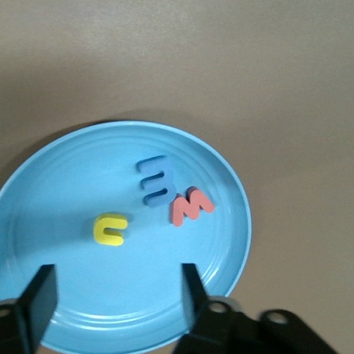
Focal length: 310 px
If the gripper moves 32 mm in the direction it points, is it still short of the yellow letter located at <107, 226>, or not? Yes.
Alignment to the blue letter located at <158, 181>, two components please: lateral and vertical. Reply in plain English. Approximately 25 mm right and 37 mm up.
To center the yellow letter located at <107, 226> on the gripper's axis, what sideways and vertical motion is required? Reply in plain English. Move the gripper 12 mm left and 4 mm up.
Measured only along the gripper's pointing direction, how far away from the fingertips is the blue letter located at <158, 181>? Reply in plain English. 76 mm from the fingertips.
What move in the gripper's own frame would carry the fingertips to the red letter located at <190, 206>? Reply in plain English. The fingertips need to go 51 mm right, 16 mm up and 80 mm forward.
